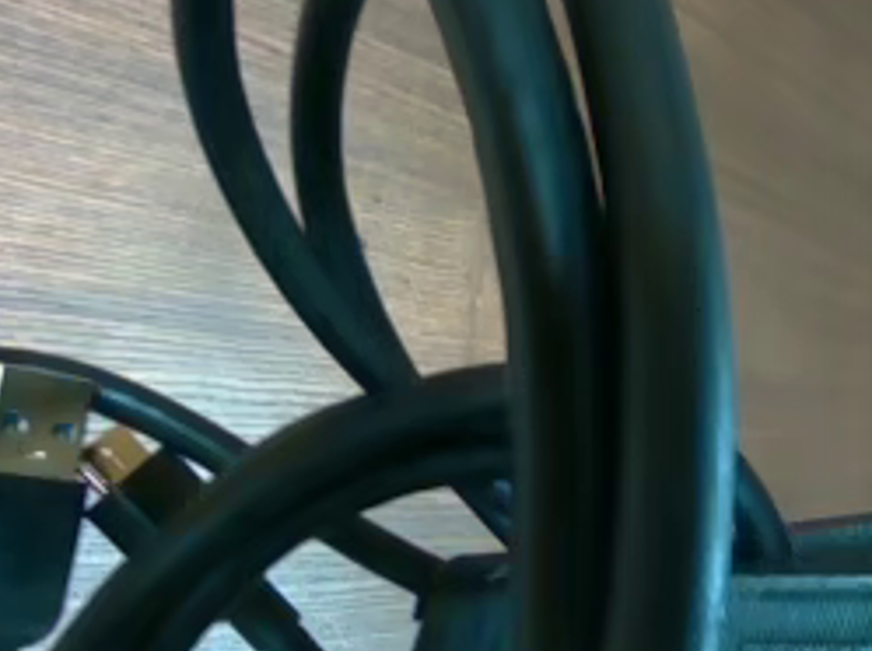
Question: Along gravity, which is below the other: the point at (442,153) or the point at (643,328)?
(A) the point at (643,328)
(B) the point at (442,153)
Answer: B

